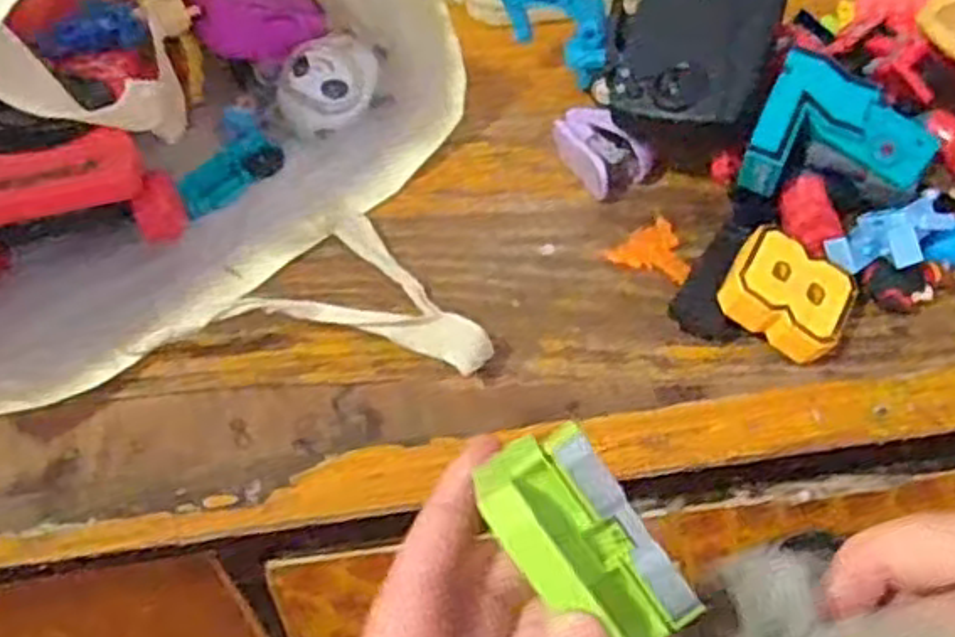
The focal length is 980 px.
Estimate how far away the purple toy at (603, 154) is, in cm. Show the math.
Edges: (567, 110), (638, 186)
Real size: about 6.1 cm
Size in pixels = sqrt((638 - 567)^2 + (186 - 110)^2) = 104 px
Distance = focal length * real size / size in pixels = 980 * 6.1 / 104 = 57.5 cm
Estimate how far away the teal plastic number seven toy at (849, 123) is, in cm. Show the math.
Edges: (743, 150), (939, 150)
Real size: about 10.3 cm
Size in pixels = 939 - 743 = 196 px
Distance = focal length * real size / size in pixels = 980 * 10.3 / 196 = 51.5 cm
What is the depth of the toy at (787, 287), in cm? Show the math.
Edges: (733, 260), (843, 333)
Real size: about 6.6 cm
Size in pixels = sqrt((843 - 733)^2 + (333 - 260)^2) = 132 px
Distance = focal length * real size / size in pixels = 980 * 6.6 / 132 = 49.0 cm
